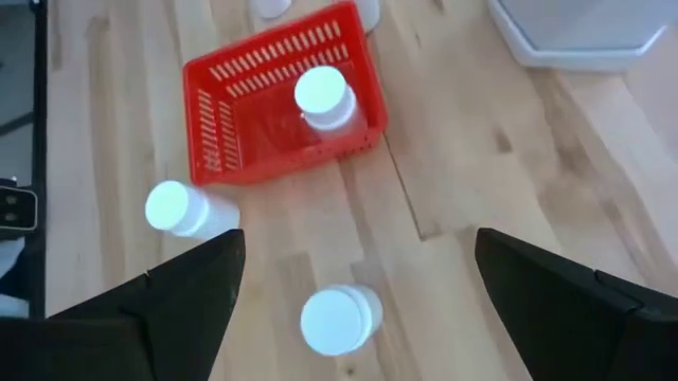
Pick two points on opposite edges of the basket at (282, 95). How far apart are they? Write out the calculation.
True span ≈ 15.2 cm
Edge pixels: (187, 127), (374, 69)
Span in the image = √((374 − 187)² + (127 − 69)²) = 196 px
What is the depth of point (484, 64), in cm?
28.2
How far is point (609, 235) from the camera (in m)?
0.232
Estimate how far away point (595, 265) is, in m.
0.230
